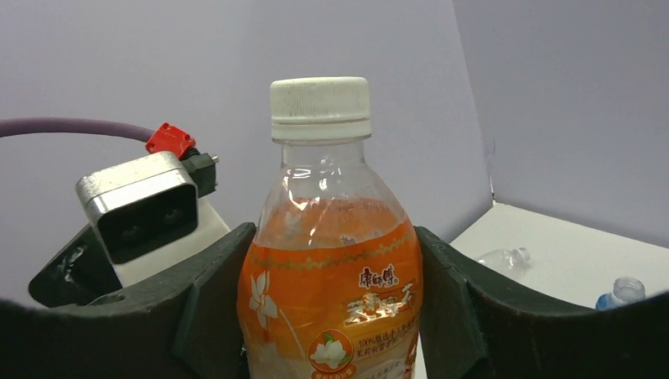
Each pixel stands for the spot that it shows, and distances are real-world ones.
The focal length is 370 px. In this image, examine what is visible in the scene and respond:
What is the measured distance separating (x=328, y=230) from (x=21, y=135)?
509 mm

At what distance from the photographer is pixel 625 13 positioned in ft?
1.754

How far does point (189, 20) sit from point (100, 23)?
0.107 m

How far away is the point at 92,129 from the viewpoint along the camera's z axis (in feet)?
1.547

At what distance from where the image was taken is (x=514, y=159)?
33.03 inches

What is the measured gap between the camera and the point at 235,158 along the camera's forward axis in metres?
0.576

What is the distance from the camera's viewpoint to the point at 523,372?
6.0 cm

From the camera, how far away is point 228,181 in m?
0.577

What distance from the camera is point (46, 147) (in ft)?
1.479

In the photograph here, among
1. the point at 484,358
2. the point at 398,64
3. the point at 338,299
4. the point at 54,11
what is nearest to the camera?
the point at 484,358

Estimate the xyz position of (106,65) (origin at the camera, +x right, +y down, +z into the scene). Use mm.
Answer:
(-291, -158, 465)

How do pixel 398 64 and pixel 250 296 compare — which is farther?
pixel 398 64

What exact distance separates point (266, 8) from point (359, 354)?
0.569 metres

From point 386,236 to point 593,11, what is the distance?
678 millimetres

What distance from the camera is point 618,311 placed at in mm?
41

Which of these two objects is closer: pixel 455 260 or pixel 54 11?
pixel 455 260

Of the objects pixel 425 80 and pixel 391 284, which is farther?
pixel 425 80

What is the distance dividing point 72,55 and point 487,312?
546 mm

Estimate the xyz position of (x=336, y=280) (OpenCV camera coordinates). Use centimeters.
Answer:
(0.1, 2.4, 9.5)

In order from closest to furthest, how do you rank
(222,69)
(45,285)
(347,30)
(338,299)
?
(338,299)
(45,285)
(222,69)
(347,30)

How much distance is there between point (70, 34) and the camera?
440 mm

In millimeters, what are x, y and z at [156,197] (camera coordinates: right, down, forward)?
(-74, 3, 152)

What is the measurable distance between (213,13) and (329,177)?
1.672ft
